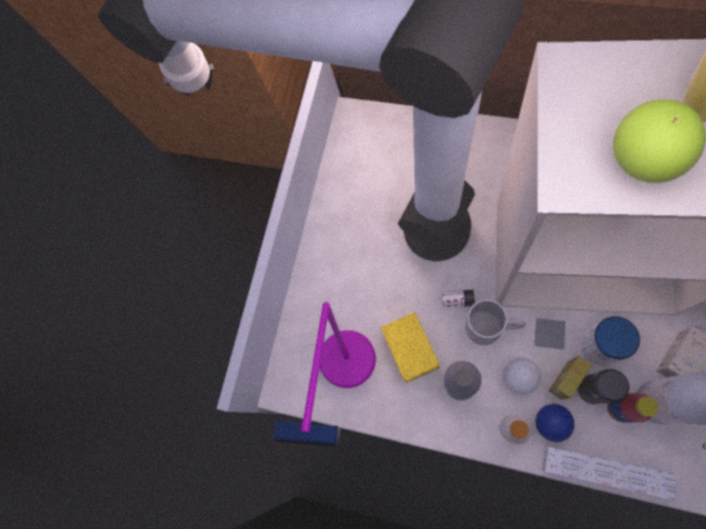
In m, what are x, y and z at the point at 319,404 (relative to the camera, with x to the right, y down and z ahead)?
(-0.066, 0.273, 1.088)

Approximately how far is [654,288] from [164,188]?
5.269 ft

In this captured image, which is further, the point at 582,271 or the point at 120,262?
the point at 120,262

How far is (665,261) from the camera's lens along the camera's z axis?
0.81 metres

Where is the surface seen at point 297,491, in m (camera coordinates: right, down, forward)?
(-0.166, 0.675, 1.656)

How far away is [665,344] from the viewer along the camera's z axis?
1.02m

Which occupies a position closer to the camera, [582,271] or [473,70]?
[473,70]

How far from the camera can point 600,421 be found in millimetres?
1001

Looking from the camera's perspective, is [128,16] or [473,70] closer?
[473,70]

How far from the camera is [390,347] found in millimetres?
1057

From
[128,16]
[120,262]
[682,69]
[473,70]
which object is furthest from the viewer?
[120,262]

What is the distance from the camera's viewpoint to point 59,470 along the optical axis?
1786 mm

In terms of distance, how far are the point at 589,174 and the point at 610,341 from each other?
43.9 centimetres

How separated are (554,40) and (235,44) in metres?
0.62

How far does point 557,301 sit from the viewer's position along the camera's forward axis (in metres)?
1.06

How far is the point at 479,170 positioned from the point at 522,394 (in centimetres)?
46.6

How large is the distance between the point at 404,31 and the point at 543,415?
717 mm

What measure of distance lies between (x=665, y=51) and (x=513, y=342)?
588mm

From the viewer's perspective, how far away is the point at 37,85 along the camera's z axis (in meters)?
2.22

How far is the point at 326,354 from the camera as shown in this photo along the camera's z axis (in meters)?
1.09

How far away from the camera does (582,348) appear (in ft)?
3.37

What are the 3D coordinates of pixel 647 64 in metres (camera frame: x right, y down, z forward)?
(0.332, -0.226, 0.624)

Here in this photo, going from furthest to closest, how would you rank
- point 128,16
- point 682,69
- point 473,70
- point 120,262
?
1. point 120,262
2. point 128,16
3. point 682,69
4. point 473,70
